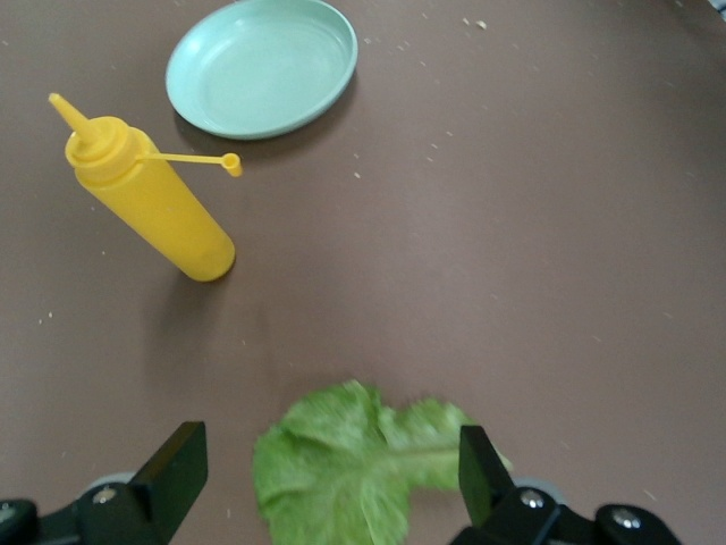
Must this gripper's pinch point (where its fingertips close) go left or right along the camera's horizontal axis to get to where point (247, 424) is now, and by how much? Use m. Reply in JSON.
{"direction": "left", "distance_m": 0.076}

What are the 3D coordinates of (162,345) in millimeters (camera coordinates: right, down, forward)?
(-165, 58, 356)

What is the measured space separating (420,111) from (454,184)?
9.1cm

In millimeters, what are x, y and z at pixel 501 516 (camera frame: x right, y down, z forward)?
(31, 55, 99)

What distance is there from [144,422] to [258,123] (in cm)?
28.7

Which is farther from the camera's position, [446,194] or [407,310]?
[446,194]

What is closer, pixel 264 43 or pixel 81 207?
pixel 81 207

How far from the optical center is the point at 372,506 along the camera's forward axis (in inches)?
10.91

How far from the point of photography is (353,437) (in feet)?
0.98

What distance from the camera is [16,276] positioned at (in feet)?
1.31

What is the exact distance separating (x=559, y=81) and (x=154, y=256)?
0.41 meters

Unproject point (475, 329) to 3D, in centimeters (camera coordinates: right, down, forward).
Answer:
(8.3, 4.2, 33.3)

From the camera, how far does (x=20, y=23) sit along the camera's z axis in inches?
21.97

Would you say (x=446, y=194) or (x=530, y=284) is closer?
(x=530, y=284)

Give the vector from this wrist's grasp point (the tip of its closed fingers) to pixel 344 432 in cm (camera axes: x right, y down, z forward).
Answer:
(-0.4, 4.7, 13.3)

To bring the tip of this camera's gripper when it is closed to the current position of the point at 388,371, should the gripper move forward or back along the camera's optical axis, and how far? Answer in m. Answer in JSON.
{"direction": "forward", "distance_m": 0.163}

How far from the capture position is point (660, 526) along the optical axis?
0.310 feet

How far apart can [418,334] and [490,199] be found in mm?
136

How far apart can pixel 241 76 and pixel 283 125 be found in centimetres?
11.0

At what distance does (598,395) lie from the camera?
304 millimetres

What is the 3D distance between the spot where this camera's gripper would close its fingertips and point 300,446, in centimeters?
15.4

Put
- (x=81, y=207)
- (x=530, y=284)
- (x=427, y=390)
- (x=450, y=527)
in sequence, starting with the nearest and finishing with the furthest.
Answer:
(x=450, y=527)
(x=427, y=390)
(x=530, y=284)
(x=81, y=207)

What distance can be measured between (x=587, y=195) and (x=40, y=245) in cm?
49.9

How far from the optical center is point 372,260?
1.200ft

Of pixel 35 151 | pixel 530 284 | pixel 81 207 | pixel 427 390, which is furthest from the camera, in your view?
pixel 35 151

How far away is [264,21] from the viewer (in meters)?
0.49

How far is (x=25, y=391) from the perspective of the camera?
0.35 meters
